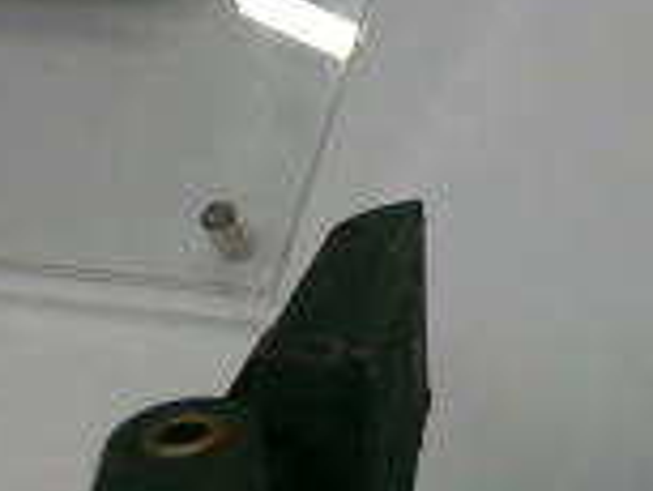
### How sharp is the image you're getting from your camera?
Blurry and low-resolution

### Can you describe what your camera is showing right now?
A dark gripper finger reaches in from the bottom in front of a clear sheet with a small metal cylinder near its corner, against a plain pale background.

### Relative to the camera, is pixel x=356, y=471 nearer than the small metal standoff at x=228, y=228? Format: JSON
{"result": true}

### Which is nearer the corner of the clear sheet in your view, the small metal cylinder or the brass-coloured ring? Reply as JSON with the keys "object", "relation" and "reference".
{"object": "small metal cylinder", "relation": "near", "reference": "corner of the clear sheet"}

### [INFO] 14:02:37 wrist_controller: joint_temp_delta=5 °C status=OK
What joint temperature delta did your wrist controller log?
The logged joint temperature delta was 5 °C.

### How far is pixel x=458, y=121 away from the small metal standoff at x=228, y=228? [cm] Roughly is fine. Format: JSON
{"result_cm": 6}

